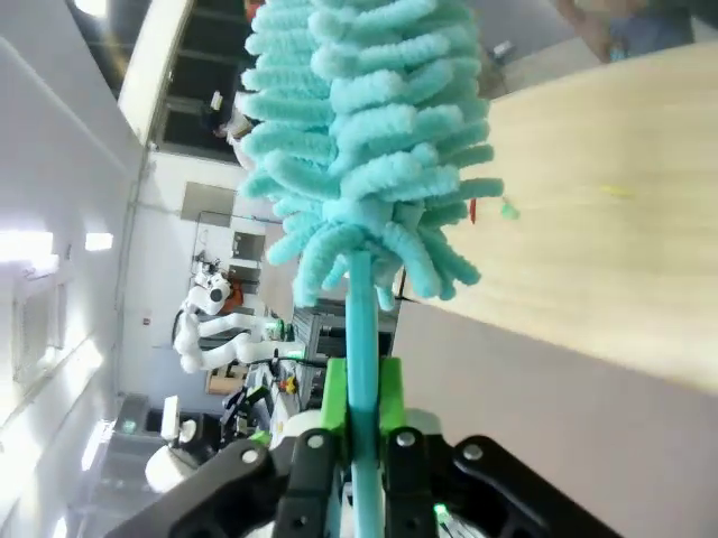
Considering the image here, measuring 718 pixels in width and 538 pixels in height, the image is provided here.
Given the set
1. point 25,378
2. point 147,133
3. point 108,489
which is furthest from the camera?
point 147,133

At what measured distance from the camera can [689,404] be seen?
0.386m

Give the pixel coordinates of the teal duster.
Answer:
[369,169]

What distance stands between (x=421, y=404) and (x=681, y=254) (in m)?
0.874

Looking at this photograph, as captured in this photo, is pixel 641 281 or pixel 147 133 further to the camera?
pixel 147 133

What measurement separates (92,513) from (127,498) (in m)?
0.503

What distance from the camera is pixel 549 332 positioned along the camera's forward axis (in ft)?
0.841

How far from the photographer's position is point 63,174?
100.87 inches

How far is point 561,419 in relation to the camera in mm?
589

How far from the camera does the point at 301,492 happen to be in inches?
3.18

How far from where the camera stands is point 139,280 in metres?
5.490

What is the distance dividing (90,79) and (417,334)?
341.5 cm

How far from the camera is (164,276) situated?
5.631 m

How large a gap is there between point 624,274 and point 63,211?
144.31 inches

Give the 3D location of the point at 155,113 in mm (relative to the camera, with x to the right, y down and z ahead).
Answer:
(-2944, -2383, 5041)

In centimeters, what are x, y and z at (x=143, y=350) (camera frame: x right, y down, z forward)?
(-332.1, 111.4, 558.7)

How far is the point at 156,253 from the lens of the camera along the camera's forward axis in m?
5.566

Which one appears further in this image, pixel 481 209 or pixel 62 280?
pixel 62 280
